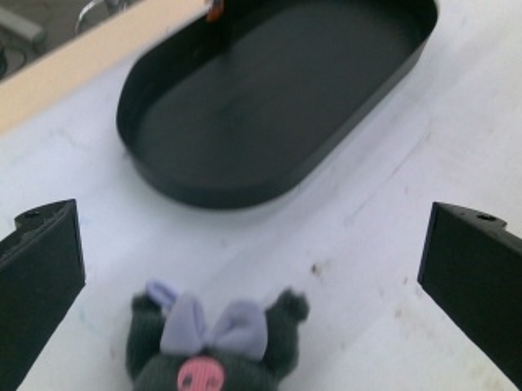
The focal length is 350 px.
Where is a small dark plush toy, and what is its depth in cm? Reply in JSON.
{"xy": [235, 355], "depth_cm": 14.7}
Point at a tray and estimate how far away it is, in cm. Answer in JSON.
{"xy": [250, 93], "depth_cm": 28.9}
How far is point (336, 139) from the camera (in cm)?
24.3
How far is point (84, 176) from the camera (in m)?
0.257
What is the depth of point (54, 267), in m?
0.078
